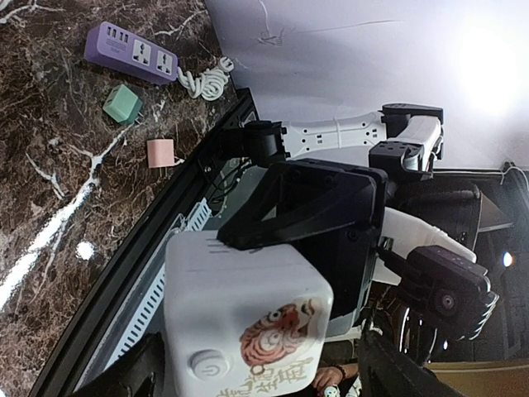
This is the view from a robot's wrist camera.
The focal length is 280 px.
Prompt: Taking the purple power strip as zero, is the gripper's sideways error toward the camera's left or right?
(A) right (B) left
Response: A

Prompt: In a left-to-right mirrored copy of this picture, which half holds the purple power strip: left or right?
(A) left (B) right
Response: B

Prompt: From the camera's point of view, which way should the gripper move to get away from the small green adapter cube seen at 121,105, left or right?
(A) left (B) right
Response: B

